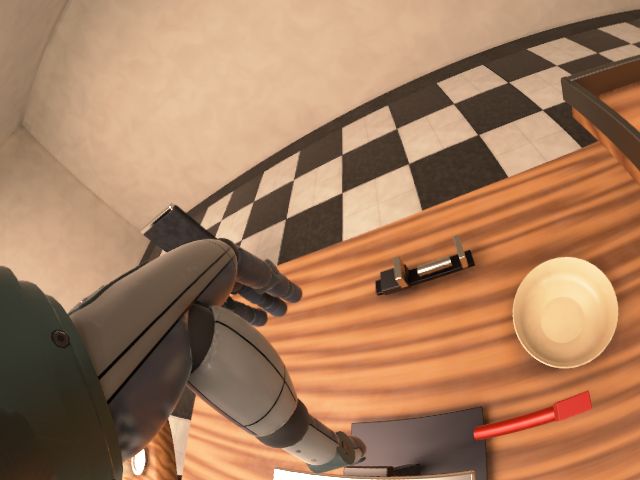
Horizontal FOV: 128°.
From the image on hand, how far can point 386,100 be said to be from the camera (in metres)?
2.991

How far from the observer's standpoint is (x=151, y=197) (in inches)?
182.76

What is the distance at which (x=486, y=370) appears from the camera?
0.397 metres

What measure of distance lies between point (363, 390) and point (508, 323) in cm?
30.3

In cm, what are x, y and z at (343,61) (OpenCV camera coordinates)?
(27.1, -206.2, 287.6)

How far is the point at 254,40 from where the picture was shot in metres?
2.698

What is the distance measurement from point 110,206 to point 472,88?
6421 mm

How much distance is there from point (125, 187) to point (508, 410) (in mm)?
5839

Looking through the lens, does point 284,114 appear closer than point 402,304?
No

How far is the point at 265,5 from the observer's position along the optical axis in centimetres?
237.3

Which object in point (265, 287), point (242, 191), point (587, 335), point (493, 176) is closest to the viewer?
point (265, 287)

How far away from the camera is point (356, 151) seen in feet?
8.669

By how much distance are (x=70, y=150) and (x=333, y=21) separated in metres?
5.018

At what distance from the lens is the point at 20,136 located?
10.237 ft

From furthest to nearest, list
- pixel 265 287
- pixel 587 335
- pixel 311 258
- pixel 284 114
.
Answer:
pixel 284 114 > pixel 311 258 > pixel 587 335 > pixel 265 287

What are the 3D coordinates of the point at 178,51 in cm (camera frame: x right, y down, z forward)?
(-175.7, -234.0, 273.3)

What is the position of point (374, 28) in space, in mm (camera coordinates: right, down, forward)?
(601, -2332, 2536)

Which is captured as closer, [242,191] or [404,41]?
[404,41]

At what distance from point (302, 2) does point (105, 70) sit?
2.890m

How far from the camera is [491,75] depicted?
214.7 cm

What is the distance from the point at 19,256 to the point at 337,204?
5.238 metres

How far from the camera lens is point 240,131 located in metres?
3.654

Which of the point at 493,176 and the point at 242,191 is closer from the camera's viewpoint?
the point at 493,176
